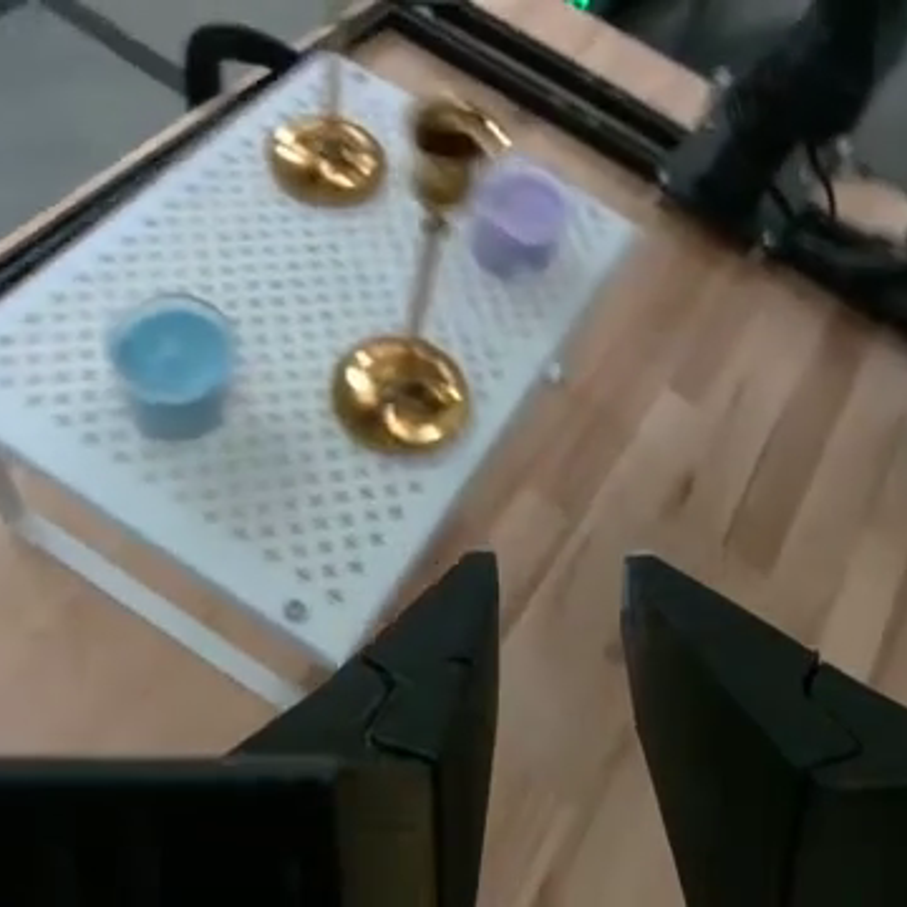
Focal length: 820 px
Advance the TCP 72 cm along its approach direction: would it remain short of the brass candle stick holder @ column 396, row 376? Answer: nope
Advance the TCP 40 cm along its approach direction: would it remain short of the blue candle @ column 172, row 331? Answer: nope
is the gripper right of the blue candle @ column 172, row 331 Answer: yep
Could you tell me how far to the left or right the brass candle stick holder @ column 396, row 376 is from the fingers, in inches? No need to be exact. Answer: 2 in to the left.
